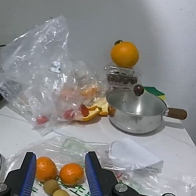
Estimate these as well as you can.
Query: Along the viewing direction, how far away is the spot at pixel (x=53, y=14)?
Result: 59.5 cm
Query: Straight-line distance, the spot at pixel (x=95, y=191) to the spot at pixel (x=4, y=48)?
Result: 36.4 cm
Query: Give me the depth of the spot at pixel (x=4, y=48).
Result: 32.6 cm
